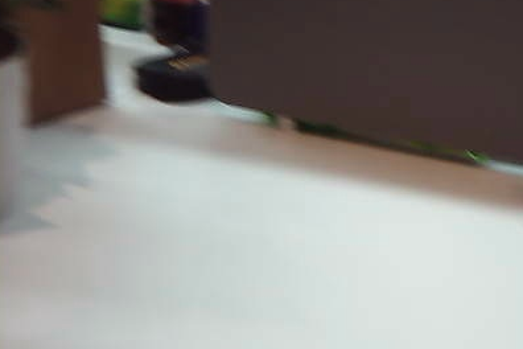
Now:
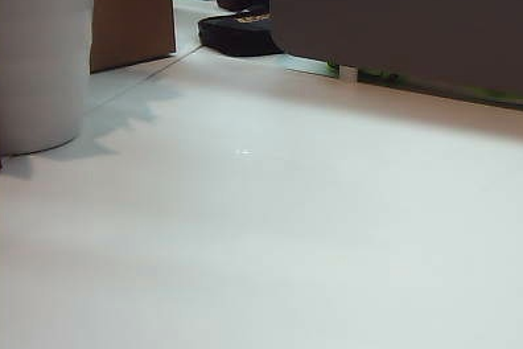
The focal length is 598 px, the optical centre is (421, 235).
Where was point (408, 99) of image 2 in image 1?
[345, 151]
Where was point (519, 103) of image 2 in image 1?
[451, 155]
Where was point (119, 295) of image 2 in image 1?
out of view
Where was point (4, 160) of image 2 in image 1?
out of view
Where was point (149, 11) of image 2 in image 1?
[83, 65]
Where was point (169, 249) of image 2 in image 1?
[109, 340]
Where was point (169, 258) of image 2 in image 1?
out of view
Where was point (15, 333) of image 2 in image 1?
out of view
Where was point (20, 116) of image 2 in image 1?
out of view
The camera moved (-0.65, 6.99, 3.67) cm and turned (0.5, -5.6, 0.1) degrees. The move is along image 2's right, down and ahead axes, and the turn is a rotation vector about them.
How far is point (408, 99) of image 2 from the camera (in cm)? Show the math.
Same point in image 1: (345, 151)
Lens distortion: small
Without the rotation = (345, 151) rotated by (-0.5, 5.6, -0.1) degrees = (404, 157)
Shift in y = 157 - 99 = 58 px
Pixels from centre = 157 - 235 = -78 px
Depth = (focal length * move down - pixels from centre * move ahead) / shift = (598 * 6.99 - (-78) * 3.67) / 58 = (4180.02 - (-286.26)) / 58 = 4466.28 / 58 = 77.0 cm
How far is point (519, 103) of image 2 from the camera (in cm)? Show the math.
Same point in image 1: (451, 155)
Lens distortion: small
Without the rotation = (451, 155) rotated by (-0.5, 5.6, -0.1) degrees = (510, 159)
Shift in y = 159 - 103 = 56 px
Pixels from centre = 159 - 235 = -76 px
Depth = (focal length * move down - pixels from centre * move ahead) / shift = (598 * 6.99 - (-76) * 3.67) / 56 = (4180.02 - (-278.92)) / 56 = 4458.94 / 56 = 79.6 cm
